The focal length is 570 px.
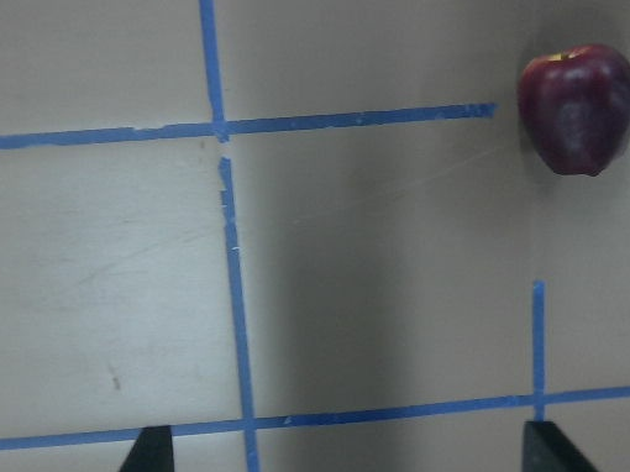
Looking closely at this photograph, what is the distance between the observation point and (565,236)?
45.6 cm

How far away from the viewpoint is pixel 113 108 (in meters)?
0.41

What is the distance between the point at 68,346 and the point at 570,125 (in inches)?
15.78

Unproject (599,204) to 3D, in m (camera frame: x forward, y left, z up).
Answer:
(0.454, -0.222, 0.025)

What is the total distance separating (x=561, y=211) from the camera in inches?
17.81

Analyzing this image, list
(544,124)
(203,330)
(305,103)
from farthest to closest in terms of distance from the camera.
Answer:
(203,330), (305,103), (544,124)

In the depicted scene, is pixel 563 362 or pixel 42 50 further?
pixel 563 362

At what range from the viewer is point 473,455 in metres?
0.49

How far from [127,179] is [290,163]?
123 mm

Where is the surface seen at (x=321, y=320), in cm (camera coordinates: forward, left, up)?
(45.6, -0.5, -6.7)

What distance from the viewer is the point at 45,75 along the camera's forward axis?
407 millimetres

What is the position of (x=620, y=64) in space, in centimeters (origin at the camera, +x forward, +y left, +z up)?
(37.6, -19.9, 11.1)

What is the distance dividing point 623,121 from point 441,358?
219mm

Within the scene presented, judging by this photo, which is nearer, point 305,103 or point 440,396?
point 305,103

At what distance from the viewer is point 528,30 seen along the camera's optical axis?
425 mm

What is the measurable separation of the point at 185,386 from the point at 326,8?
310mm

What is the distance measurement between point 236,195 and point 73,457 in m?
0.25

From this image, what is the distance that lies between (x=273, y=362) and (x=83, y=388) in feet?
0.50

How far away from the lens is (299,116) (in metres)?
0.42

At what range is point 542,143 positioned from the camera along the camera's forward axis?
0.40m

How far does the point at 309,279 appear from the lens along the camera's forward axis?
44.9 centimetres

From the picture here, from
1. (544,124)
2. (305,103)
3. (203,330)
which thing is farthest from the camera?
(203,330)
